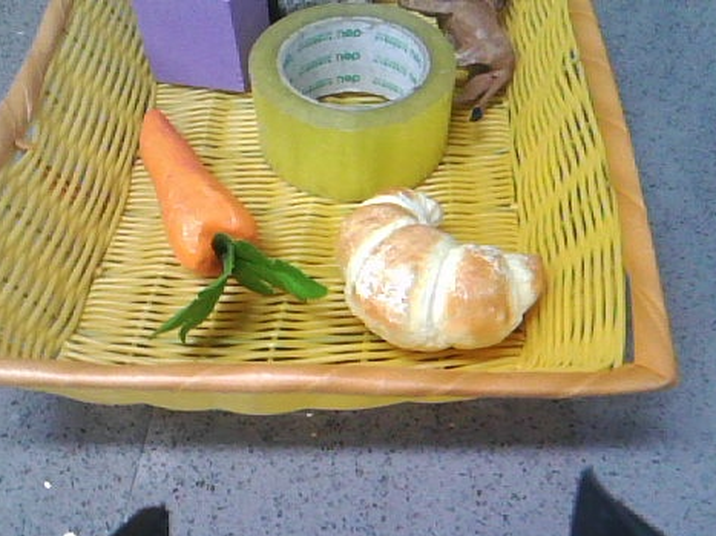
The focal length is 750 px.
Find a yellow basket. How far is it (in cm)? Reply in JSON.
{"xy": [275, 375], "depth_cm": 26.6}
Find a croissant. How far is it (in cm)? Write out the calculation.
Location: (434, 282)
Edges: (341, 232), (513, 328)
Size in pixels = √((513 - 341)² + (328 - 232)²) = 197 px
True size ≈ 8.9 cm
Distance from the camera = focal length × true size / size in pixels = 750 × 8.9 / 197 = 33.9 cm
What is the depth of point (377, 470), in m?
0.333
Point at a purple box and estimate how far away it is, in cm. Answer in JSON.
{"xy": [200, 34], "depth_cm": 43.3}
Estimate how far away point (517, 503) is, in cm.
32.5
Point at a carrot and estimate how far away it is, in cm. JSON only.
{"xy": [189, 190], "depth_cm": 35.9}
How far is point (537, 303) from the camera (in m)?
0.349
